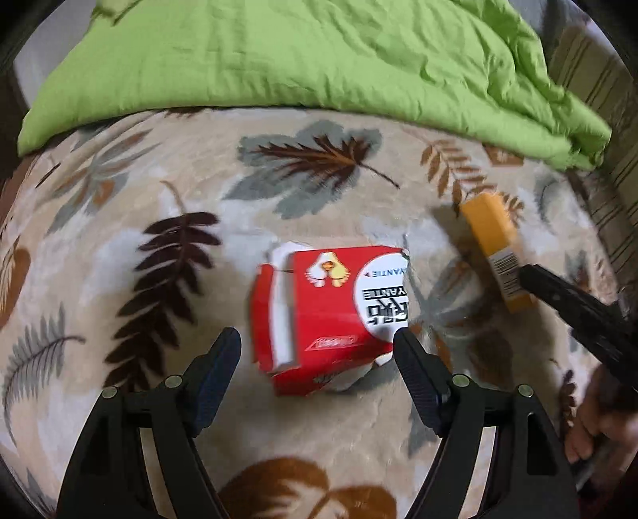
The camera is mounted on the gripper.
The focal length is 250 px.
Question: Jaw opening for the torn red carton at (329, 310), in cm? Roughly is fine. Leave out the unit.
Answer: 9

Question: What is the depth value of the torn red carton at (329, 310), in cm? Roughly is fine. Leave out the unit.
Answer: 12

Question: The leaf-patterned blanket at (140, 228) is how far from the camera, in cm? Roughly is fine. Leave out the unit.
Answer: 14

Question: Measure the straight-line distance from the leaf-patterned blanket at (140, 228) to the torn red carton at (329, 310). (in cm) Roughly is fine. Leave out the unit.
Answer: 15

